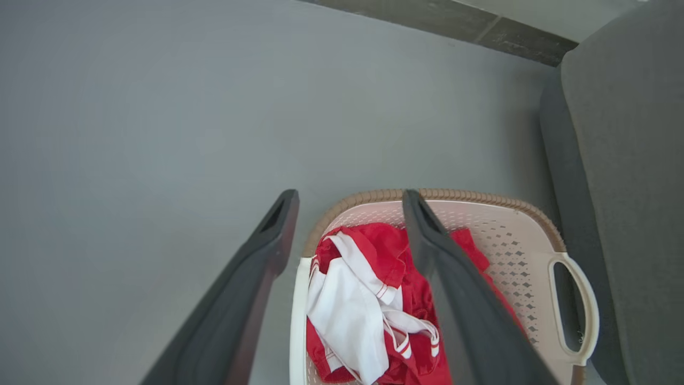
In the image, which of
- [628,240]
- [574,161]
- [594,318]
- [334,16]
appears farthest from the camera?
[334,16]

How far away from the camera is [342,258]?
0.948 feet

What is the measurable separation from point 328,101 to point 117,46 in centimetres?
29.2

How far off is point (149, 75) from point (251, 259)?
1.262ft

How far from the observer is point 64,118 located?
29.9 cm

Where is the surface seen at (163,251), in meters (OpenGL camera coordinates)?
(-0.207, -0.079, -0.300)

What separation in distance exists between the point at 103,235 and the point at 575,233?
61.9 centimetres

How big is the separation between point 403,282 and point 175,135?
33.9cm

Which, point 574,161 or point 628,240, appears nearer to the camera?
point 628,240

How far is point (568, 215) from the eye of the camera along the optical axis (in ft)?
1.263

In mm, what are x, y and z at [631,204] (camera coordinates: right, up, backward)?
(355, -26, -302)

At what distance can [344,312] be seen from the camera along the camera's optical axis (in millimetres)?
280

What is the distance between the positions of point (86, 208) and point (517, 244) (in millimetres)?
496

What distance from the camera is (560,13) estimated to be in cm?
52.3

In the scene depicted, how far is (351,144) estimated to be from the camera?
39.7cm

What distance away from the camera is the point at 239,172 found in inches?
13.52

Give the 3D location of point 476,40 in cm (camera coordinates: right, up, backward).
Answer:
(27.1, 28.8, -51.6)

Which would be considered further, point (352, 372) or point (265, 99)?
point (265, 99)

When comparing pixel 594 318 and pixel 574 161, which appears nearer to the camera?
pixel 594 318

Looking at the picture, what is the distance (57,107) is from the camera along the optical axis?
0.981 feet

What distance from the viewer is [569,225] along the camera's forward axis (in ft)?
1.257

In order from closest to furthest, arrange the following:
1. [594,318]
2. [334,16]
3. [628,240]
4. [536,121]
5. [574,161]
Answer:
[594,318] → [628,240] → [574,161] → [334,16] → [536,121]

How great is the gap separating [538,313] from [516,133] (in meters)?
0.349
